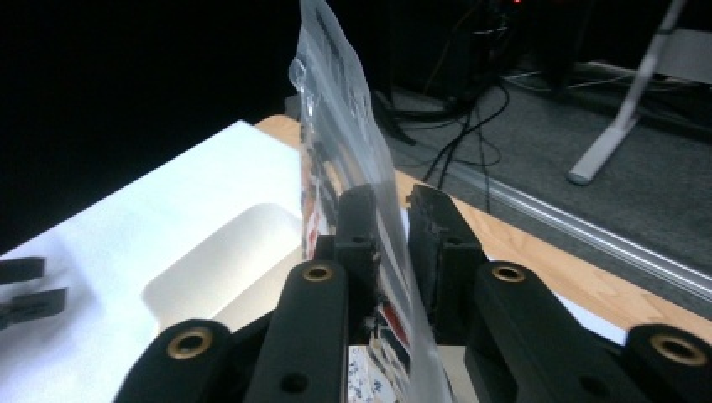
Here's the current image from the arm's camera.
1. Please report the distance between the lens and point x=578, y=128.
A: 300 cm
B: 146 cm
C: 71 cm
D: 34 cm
B: 146 cm
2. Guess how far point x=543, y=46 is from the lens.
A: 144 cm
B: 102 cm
A: 144 cm
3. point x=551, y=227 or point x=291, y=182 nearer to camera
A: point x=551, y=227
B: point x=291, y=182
B: point x=291, y=182
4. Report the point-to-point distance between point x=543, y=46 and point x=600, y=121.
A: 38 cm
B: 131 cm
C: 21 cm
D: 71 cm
A: 38 cm
